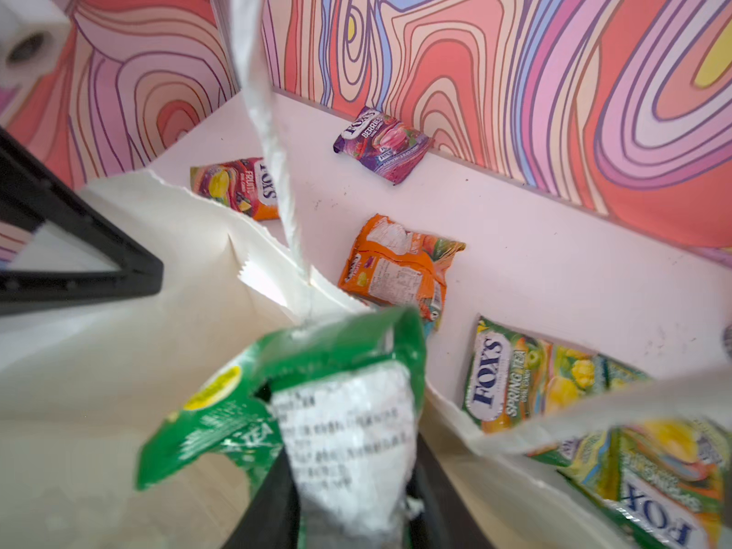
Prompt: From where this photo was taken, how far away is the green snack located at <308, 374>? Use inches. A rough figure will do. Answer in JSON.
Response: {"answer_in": 3}

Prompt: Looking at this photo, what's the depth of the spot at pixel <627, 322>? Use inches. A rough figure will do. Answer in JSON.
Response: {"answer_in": 17}

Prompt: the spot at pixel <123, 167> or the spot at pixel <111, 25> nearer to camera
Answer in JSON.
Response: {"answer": "spot at pixel <111, 25>"}

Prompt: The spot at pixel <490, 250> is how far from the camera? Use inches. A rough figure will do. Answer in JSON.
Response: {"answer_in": 19}

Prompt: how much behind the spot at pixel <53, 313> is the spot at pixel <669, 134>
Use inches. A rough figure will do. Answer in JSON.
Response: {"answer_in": 13}

